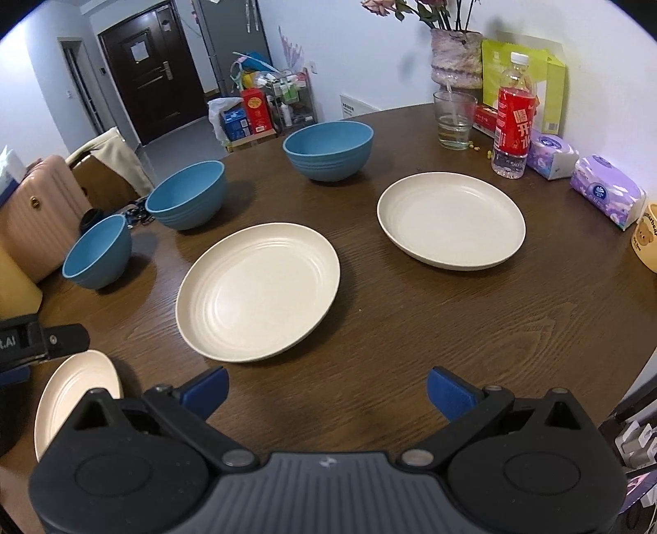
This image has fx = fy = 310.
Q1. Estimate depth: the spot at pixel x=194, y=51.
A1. 3.05 meters.

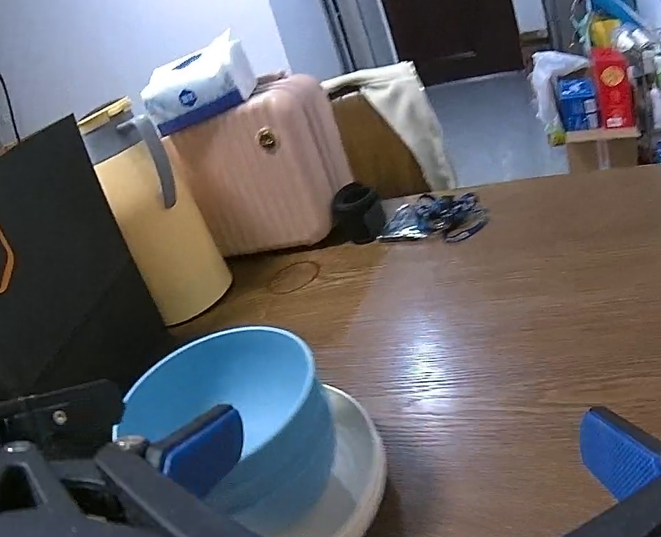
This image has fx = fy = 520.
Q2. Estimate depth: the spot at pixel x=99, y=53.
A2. 2.95 meters.

